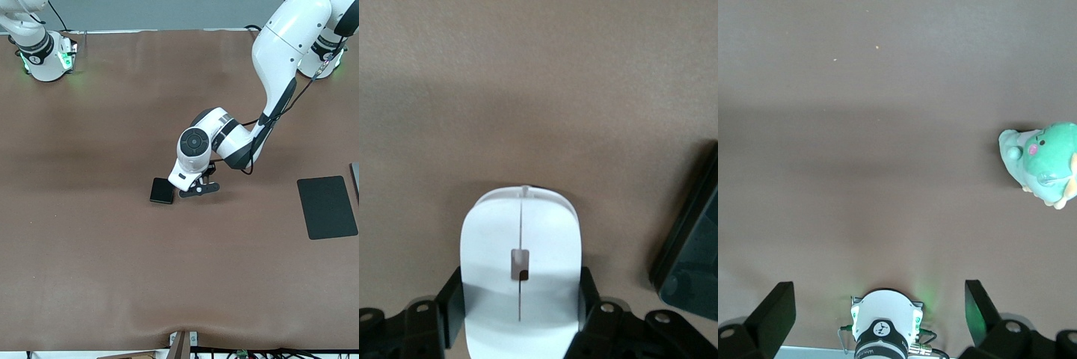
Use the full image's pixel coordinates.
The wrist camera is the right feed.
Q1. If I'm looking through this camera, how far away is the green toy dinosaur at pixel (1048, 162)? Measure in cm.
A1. 42 cm

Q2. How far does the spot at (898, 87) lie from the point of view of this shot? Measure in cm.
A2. 55 cm

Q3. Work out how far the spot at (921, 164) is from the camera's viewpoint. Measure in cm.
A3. 61 cm

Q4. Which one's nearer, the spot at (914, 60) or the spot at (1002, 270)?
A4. The spot at (914, 60)

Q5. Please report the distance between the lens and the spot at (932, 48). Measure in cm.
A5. 52 cm

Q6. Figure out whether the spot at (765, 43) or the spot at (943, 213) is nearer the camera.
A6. The spot at (765, 43)

